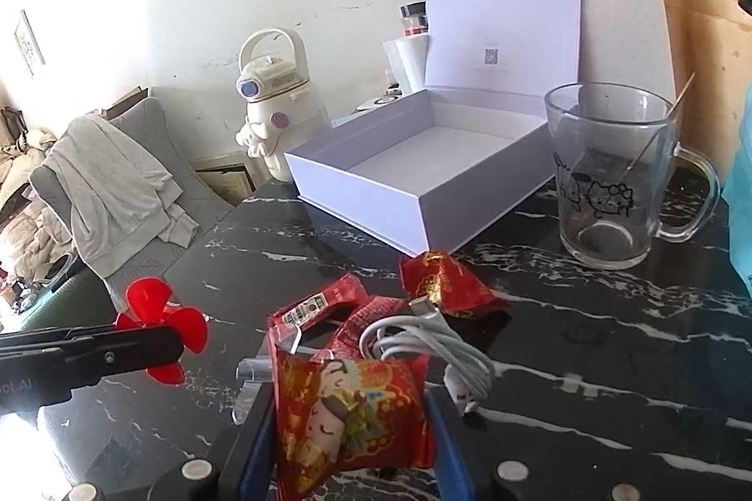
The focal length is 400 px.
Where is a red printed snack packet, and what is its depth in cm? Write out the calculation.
Pixel: (435, 277)
Edge pixels: (400, 262), (500, 308)
Apparent size = sqrt((500 - 400)^2 + (308 - 262)^2) = 110 px
Real size ≈ 6.8 cm
Distance from the camera = focal length * real size / apparent size = 400 * 6.8 / 110 = 24.7 cm
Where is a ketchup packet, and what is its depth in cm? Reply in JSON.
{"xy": [341, 345], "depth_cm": 24.1}
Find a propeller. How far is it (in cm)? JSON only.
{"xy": [148, 295], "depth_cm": 17.4}
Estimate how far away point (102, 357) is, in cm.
14.0
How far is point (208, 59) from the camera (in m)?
0.873
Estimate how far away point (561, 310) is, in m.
0.223
